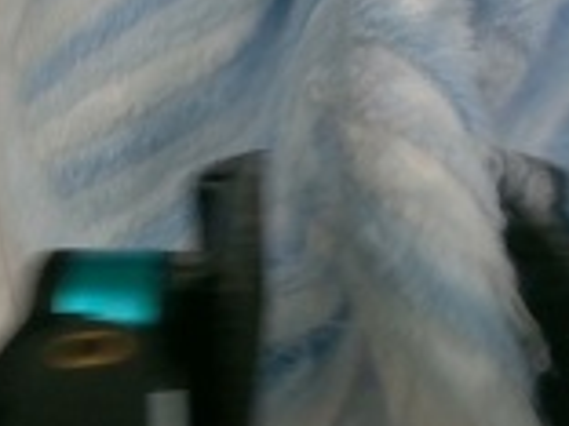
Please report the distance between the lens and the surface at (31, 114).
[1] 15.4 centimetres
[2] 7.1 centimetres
1
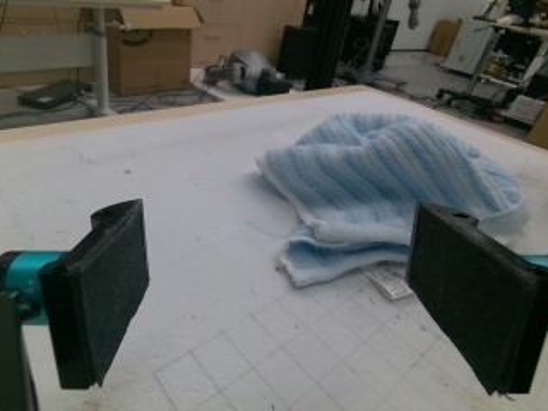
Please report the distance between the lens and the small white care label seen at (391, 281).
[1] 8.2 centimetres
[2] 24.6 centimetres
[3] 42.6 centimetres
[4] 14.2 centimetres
2
